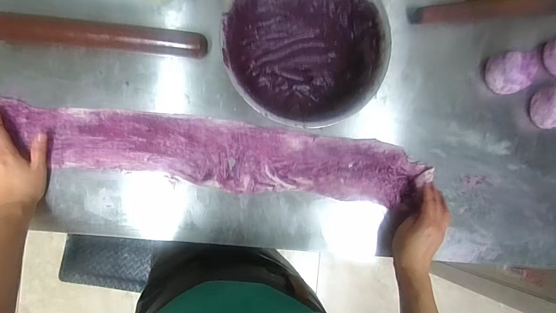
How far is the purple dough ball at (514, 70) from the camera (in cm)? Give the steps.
Endpoints: (483, 70), (538, 70)
True size ≈ 9.7 cm
Size in the image = 538 - 483 = 55 px
Focal length ≈ 330 px
Distance from the camera = focal length × true size / size in the image = 330 × 9.7 / 55 = 58.2 cm
